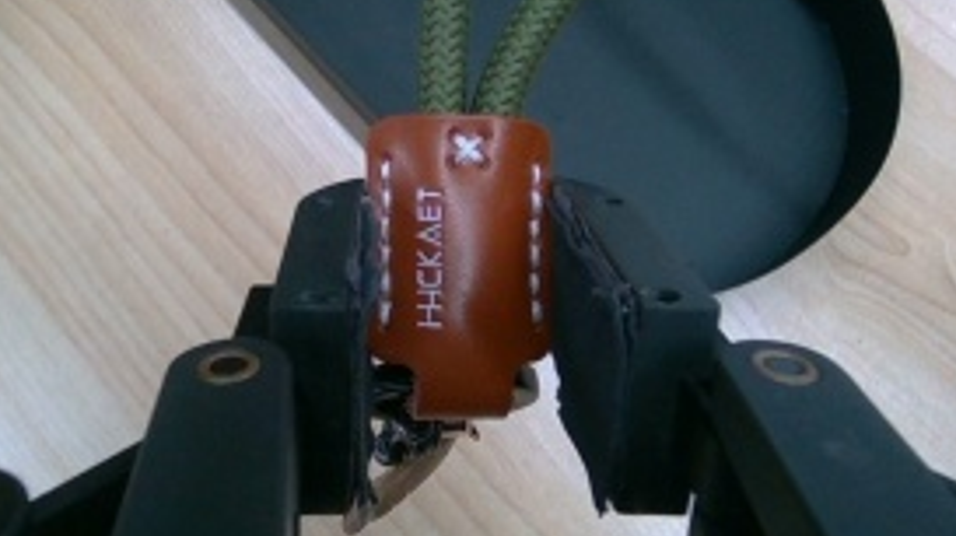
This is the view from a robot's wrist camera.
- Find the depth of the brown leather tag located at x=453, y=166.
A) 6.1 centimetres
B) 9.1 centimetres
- B) 9.1 centimetres
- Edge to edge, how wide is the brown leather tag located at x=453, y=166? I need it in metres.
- 0.020 metres.
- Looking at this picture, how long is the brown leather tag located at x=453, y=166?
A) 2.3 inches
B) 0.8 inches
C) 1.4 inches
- C) 1.4 inches
